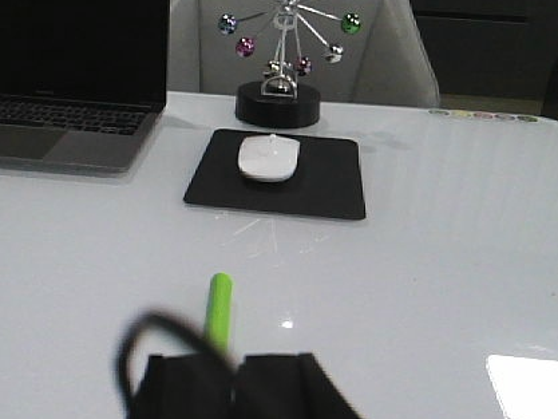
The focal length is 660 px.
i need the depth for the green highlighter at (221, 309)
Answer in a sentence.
In camera coordinates, the green highlighter at (221, 309) has a depth of 422 millimeters.
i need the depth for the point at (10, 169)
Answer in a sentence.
In camera coordinates, the point at (10, 169) has a depth of 619 millimeters.
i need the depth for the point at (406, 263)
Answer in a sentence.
In camera coordinates, the point at (406, 263) has a depth of 526 millimeters.
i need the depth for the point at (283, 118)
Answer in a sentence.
In camera coordinates, the point at (283, 118) has a depth of 789 millimeters.
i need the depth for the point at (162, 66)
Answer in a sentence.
In camera coordinates, the point at (162, 66) has a depth of 799 millimeters.
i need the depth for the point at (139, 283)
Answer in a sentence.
In camera coordinates, the point at (139, 283) has a depth of 465 millimeters.
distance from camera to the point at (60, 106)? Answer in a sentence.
In this image, the depth of the point at (60, 106) is roughly 773 millimeters.
